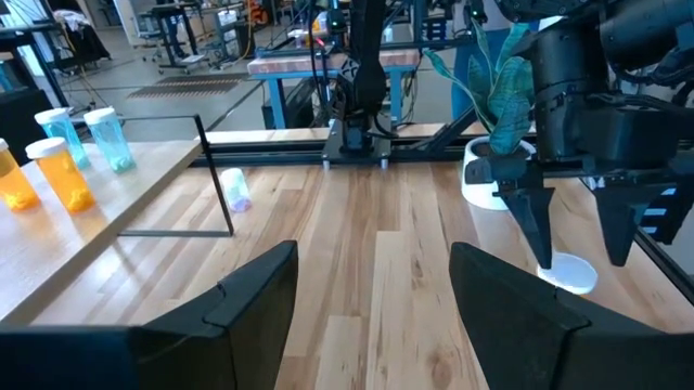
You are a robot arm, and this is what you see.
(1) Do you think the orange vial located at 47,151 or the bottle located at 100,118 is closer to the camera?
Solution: The orange vial
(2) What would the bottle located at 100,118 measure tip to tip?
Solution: 2.6 inches
